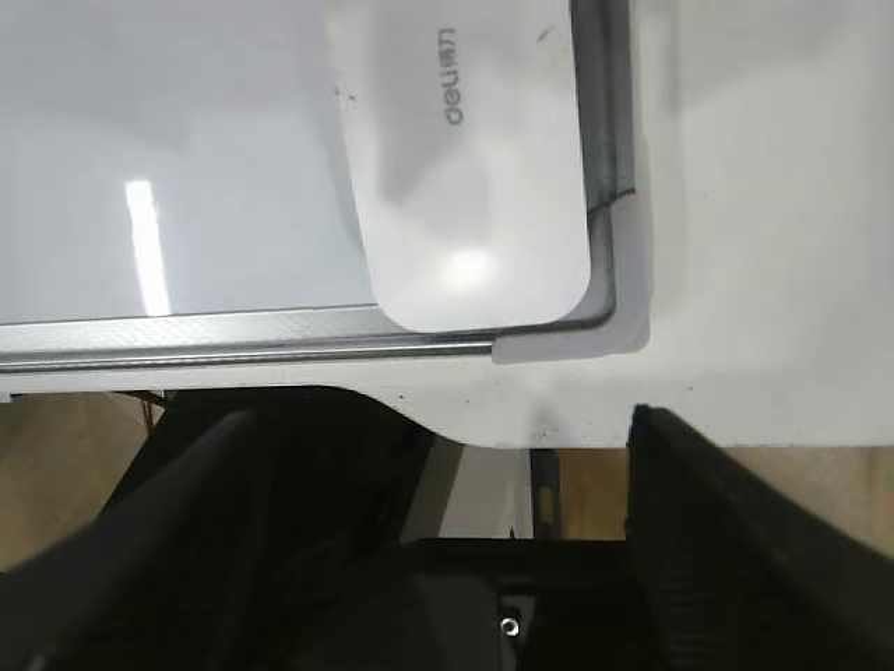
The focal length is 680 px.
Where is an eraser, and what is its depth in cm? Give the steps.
Pixel: (468, 155)
Edge pixels: (349, 169), (582, 149)
Size in pixels = √((582 - 349)² + (169 - 149)²) = 234 px
Real size ≈ 6.2 cm
Distance from the camera = focal length · real size / size in pixels = 680 · 6.2 / 234 = 18.0 cm
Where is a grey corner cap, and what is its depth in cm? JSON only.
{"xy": [622, 309], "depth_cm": 20.8}
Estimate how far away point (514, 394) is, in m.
0.239
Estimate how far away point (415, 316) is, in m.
0.198
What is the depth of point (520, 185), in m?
0.180
